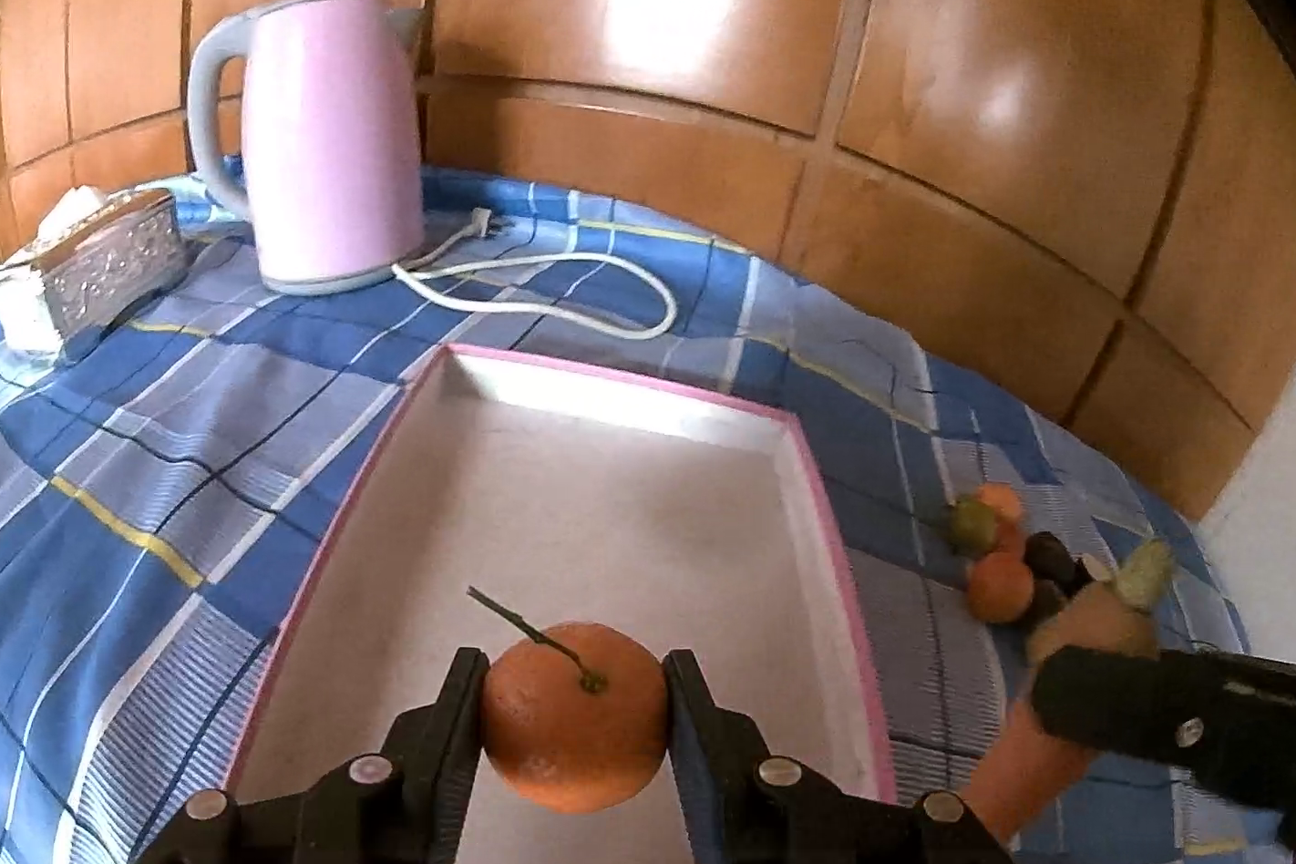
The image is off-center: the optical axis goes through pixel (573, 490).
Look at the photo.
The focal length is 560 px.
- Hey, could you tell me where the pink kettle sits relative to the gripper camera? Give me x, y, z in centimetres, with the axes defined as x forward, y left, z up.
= [29.2, 16.5, 26.3]
